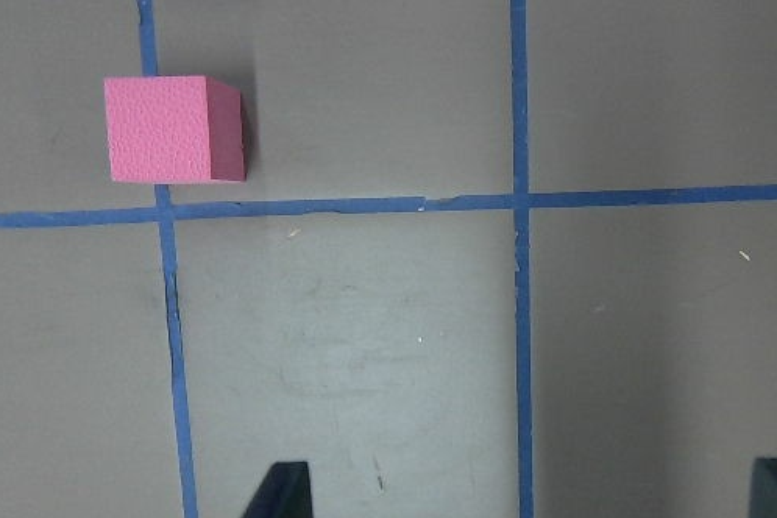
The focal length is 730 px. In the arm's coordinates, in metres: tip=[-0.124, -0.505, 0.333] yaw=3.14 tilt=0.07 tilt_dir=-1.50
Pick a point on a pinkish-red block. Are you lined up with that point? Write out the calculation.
Pinkish-red block: pixel (175, 127)
Spot straight below the gripper: (509, 286)
Gap right in the image ≈ -0.194 m
Gap up in the image ≈ 0.104 m
Image right, in the arm's axes = (cos(yaw), sin(yaw)) = (cos(3.14), sin(3.14)) = (-1.000, 0.002)
Image up, in the arm's axes = (-sin(yaw), cos(yaw)) = (-0.002, -1.000)
Move = gap right · image right + gap up · image up = -0.194 · (-1.000, 0.002) + 0.104 · (-0.002, -1.000) = (0.194, -0.104) m
Target = tip + move = (-0.124, -0.505) + (0.194, -0.104) = (0.070, -0.609) m
Distance to move = √(0.194² + (-0.104)²) = 0.220 m
Lined up (within 0.02 m)? 0.220 ≥ 0.02, so no
